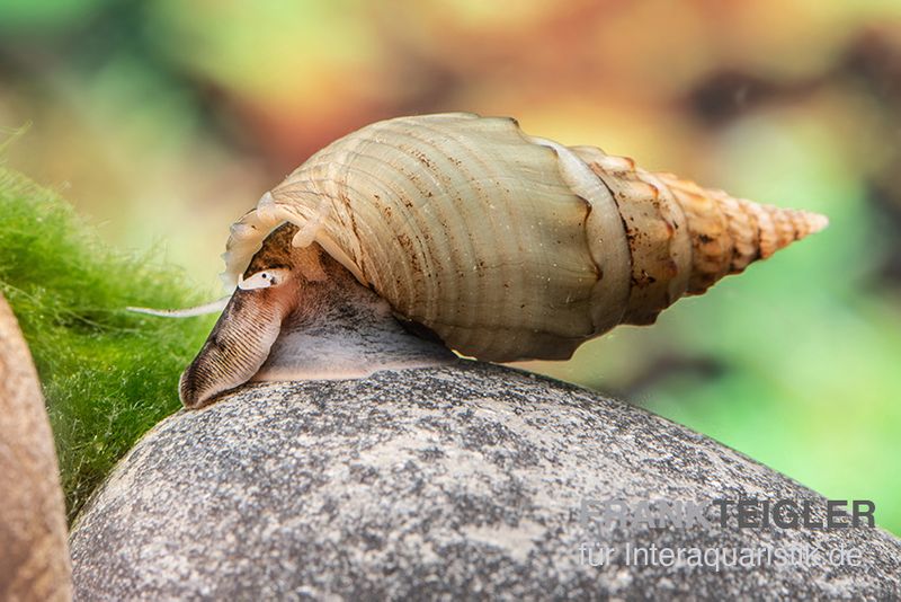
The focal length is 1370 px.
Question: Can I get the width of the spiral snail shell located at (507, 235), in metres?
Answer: 0.011 metres

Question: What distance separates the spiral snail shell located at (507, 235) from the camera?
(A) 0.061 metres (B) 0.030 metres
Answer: (A)

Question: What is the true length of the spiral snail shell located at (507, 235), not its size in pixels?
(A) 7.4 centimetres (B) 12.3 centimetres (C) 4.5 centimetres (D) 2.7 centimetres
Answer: (D)

